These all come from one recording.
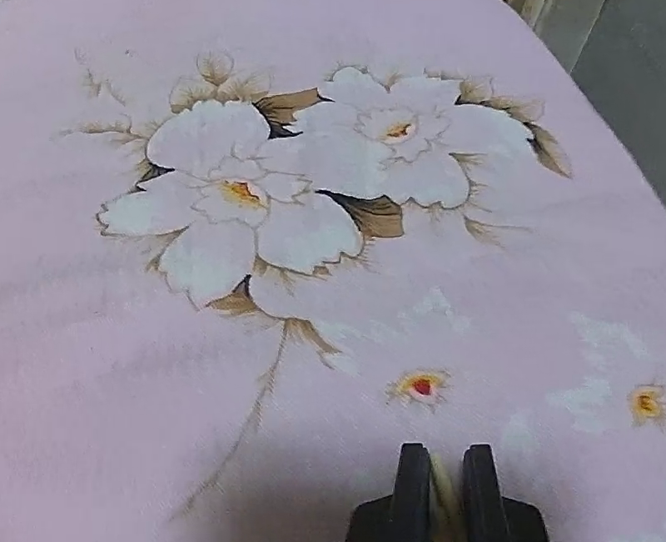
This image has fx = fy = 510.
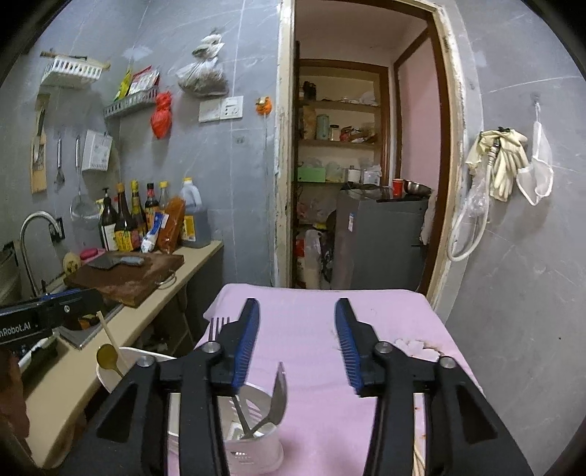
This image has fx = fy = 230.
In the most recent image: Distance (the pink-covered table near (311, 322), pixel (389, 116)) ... 77 inches
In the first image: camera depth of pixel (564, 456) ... 5 inches
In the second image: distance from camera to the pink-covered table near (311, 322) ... 17 inches
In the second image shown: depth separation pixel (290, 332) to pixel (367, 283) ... 35 inches
